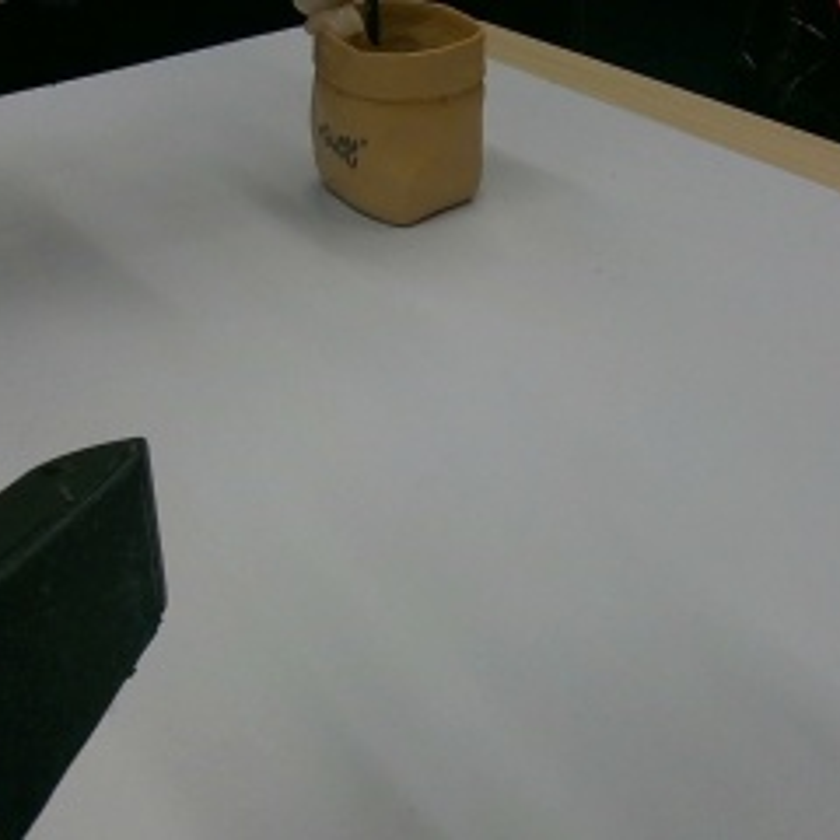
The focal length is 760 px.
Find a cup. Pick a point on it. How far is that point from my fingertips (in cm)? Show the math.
Where the fingertips would meet: at (520, 463), depth ≈ 11.2 cm
Cup: at (400, 113), depth ≈ 31.2 cm
Ahead = object depth - fingertip depth = 31.2 - 11.2 = 20.0 cm
Right of the fingertips ≈ -3.3 cm
Down from the fingertips ≈ -13.2 cm
Total distance = √(ahead² + right² + down²) = √(20.0² + (-3.3)² + (-13.2)²) = 24.2 cm
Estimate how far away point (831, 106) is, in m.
1.783
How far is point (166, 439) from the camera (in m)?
0.250
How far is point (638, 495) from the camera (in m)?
0.231
